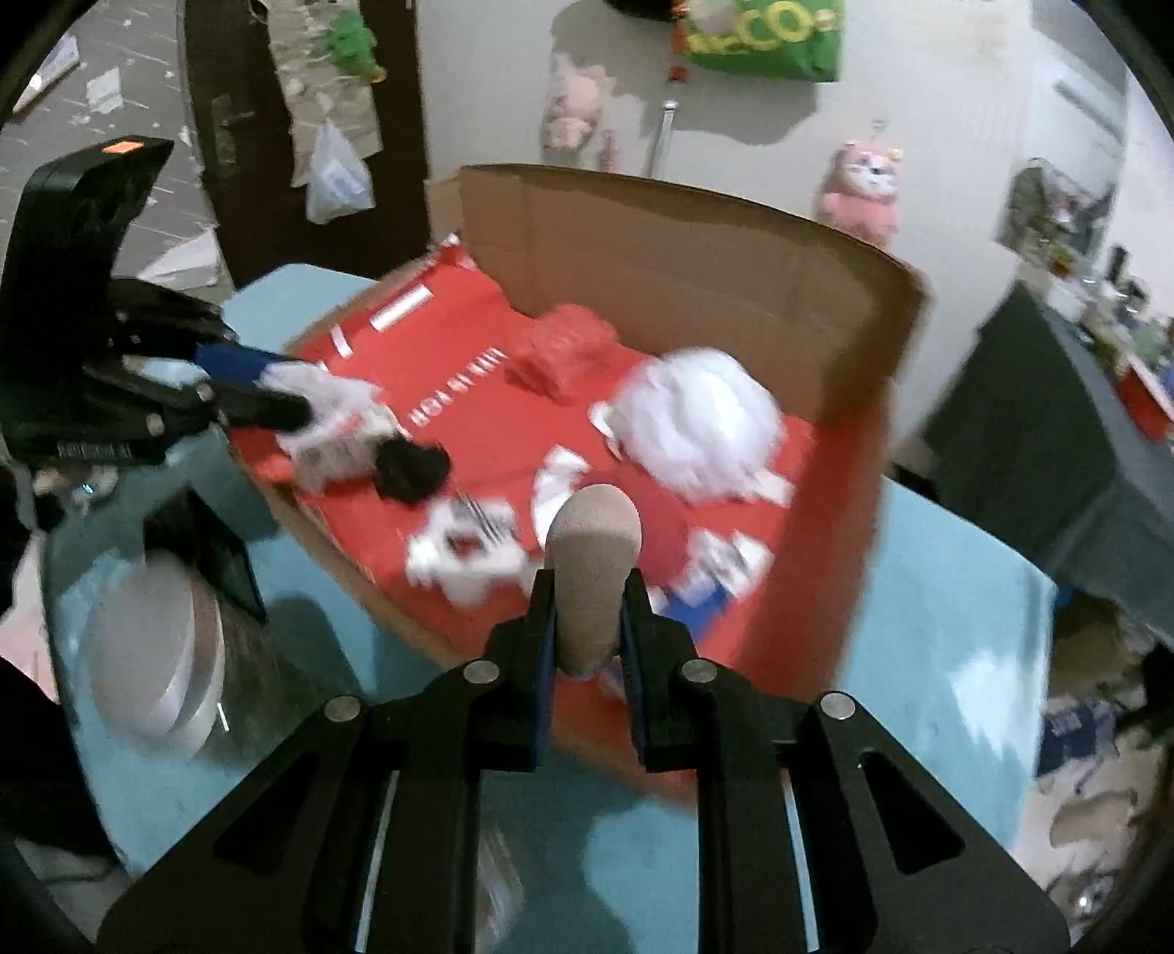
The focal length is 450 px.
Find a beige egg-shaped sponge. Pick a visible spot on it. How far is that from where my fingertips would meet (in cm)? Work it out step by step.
Where the fingertips would meet: at (586, 593), depth ≈ 12.9 cm
Beige egg-shaped sponge: at (595, 544), depth ≈ 10.9 cm
Ahead = object depth - fingertip depth = 10.9 - 12.9 = -2.0 cm
Right of the fingertips ≈ 0.2 cm
Down from the fingertips ≈ -1.8 cm
Straight-line distance = √(ahead² + right² + down²) = √((-2.0)² + 0.2² + (-1.8)²) = 2.7 cm
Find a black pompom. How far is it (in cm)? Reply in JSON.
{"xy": [412, 470], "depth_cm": 23.2}
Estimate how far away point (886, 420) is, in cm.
19.1
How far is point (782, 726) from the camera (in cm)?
6.4
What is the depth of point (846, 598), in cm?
14.3
